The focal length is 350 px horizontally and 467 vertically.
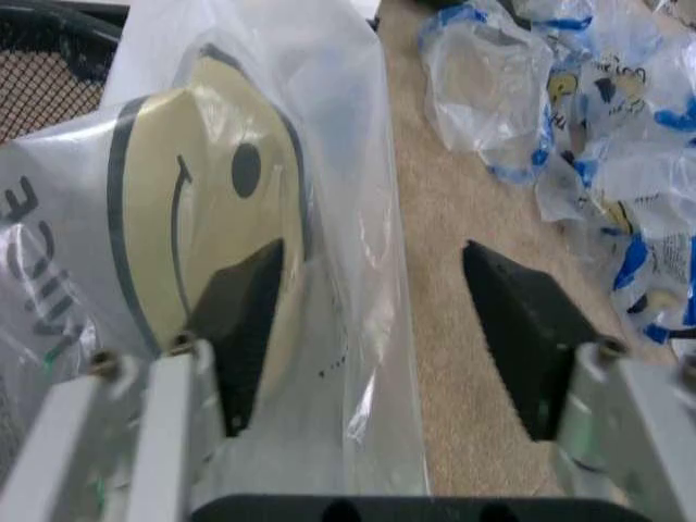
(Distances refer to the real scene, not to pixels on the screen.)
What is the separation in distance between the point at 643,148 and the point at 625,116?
0.265ft

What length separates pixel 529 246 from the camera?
27.21 inches

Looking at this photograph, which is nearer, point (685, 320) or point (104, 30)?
point (104, 30)

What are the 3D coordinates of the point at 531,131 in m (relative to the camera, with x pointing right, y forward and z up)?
(0.357, 0.674, 0.191)

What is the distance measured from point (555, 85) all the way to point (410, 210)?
56.6cm

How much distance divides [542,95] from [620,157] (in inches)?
6.52

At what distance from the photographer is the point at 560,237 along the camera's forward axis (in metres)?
0.737

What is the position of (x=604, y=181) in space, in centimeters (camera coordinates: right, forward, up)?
(48.5, 65.5, 11.6)

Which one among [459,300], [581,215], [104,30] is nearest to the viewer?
[104,30]

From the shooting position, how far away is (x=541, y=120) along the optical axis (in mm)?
668

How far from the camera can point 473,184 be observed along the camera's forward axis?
696 millimetres

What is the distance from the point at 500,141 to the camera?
2.286ft

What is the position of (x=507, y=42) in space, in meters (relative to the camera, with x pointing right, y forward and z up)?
(0.311, 0.673, 0.319)

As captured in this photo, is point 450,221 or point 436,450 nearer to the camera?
point 436,450

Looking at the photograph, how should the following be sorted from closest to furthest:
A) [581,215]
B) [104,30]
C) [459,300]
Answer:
[104,30], [459,300], [581,215]

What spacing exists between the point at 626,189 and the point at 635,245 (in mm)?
78

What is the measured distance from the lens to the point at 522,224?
0.708 meters

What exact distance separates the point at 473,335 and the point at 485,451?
131 millimetres

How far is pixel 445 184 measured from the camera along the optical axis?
0.665 meters

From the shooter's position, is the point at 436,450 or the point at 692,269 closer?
the point at 436,450

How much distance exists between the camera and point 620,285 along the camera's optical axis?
2.209 feet

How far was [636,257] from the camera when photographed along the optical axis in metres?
0.640

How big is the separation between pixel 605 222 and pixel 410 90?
0.426 m
